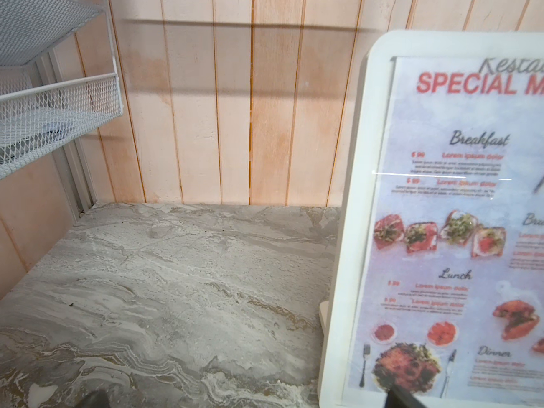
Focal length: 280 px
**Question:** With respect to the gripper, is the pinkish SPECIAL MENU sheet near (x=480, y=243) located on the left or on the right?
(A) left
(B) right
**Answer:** B

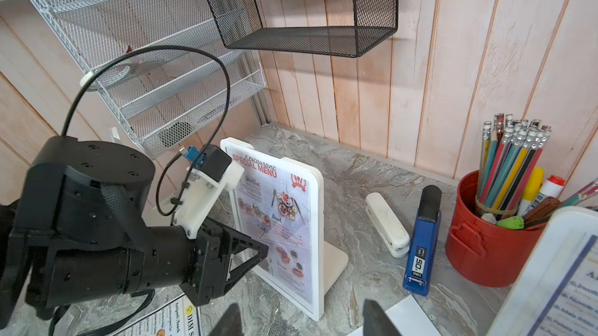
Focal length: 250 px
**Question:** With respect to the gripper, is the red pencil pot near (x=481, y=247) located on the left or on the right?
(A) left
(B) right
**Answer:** B

